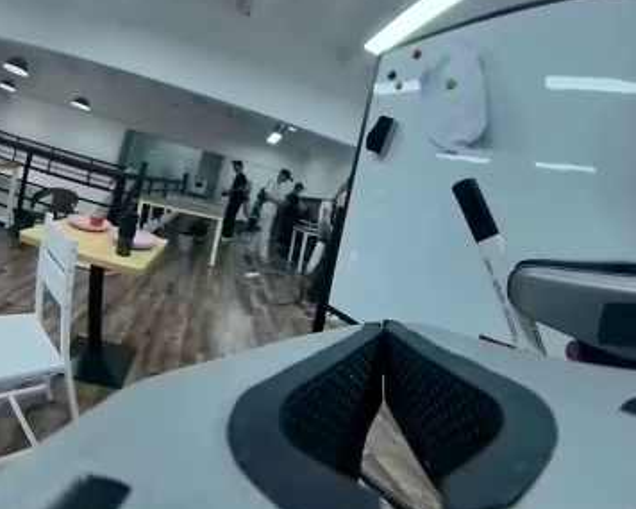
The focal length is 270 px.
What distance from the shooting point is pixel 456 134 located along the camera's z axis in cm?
51.8

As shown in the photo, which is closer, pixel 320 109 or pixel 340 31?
pixel 340 31

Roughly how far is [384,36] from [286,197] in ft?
9.230

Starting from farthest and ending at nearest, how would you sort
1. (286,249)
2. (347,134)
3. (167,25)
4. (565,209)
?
(286,249), (347,134), (167,25), (565,209)

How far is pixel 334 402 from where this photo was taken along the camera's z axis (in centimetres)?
8.3

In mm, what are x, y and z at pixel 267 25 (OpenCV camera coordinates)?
(-767, -2753, 2623)

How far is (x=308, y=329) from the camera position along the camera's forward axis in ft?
8.118

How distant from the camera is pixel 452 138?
0.528m

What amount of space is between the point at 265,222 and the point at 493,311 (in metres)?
3.996

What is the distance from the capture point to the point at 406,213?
64.3 cm

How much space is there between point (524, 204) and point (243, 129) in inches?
197.90

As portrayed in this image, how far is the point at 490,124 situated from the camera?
0.456m

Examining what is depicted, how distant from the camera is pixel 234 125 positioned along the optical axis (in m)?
4.519

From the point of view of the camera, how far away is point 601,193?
0.963 ft

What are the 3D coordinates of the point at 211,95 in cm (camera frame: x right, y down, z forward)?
(-130.0, -175.0, 273.7)

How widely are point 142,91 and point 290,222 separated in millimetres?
3400

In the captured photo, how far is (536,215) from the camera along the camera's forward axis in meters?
0.392

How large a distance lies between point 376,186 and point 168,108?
4.836 m

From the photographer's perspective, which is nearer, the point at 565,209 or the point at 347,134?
the point at 565,209

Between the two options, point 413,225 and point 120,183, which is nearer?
point 413,225

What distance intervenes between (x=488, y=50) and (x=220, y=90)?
3120mm

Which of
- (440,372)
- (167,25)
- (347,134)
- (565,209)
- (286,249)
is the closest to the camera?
(440,372)

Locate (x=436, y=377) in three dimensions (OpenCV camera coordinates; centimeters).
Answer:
(3.4, 3.9, 7.7)
